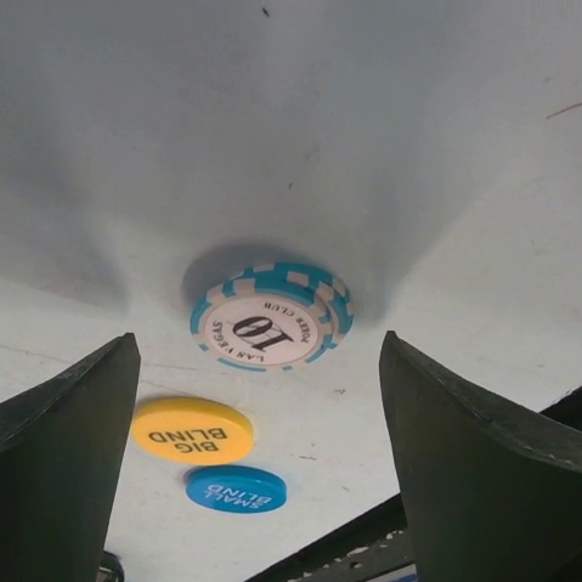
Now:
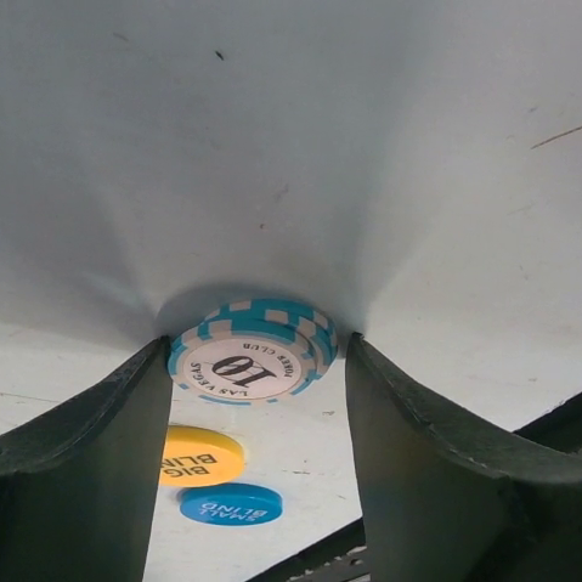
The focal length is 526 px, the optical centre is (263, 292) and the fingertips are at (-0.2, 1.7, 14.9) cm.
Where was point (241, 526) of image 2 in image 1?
[244, 514]
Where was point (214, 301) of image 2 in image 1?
[240, 261]
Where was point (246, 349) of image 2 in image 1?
[267, 310]
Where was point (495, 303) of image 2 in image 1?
[507, 279]
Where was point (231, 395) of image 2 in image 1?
[248, 360]
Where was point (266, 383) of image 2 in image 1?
[283, 348]
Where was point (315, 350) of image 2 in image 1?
[332, 315]
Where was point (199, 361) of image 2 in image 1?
[221, 320]
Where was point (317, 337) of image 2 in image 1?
[335, 302]
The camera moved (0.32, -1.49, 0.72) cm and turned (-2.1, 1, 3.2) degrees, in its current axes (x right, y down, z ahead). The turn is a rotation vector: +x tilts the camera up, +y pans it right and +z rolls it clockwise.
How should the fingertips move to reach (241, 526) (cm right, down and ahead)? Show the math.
In image 1: (244, 514)
Lens distortion: small
Without the rotation = (244, 514) rotated by (2.1, -1, -3.2) degrees = (247, 493)
Disparity in y = 493 − 526 = -33 px
Pixels from centre = 493 − 292 = 201 px
Depth = (focal length × move down − pixels from centre × move ahead) / disparity = (526 × (-1.49) − 201 × 0.72) / (-33) = (-783.74 − 144.72) / (-33) = -928.46 / (-33) = 28.1 cm
Right of the camera ≈ -1.2 cm
Down from the camera ≈ 12.7 cm
Offset = (right, down, depth) − fingertips = (-1.2, 12.7, 28.1) − (-0.2, 1.7, 14.9) = (-1.0, 11.0, 13.2) cm
If I closed now, would that point be between the fingertips? no
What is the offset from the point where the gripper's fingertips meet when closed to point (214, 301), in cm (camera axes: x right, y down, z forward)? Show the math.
In image 1: (240, 261)
Lens distortion: small
Without the rotation = (240, 261) rotated by (2.1, -1, -3.2) degrees = (228, 243)
Disparity in y = 243 − 301 = -58 px
Pixels from centre = 243 − 292 = -49 px
Depth = (focal length × move down − pixels from centre × move ahead) / disparity = (526 × (-1.49) − (-49) × 0.72) / (-58) = (-783.74 − (-35.28)) / (-58) = -748.46 / (-58) = 12.9 cm
Right of the camera = (x − centre x) × depth / focal length = (214 − 263) × 12.9 / 526 = -1.2 cm
Down from the camera = (y − centre y) × depth / focal length = (301 − 292) × 12.9 / 526 = 0.2 cm
Offset = (right, down, depth) − fingertips = (-1.2, 0.2, 12.9) − (-0.2, 1.7, 14.9) = (-1.0, -1.5, -2.0) cm
If I closed now, would that point be between the fingertips? no
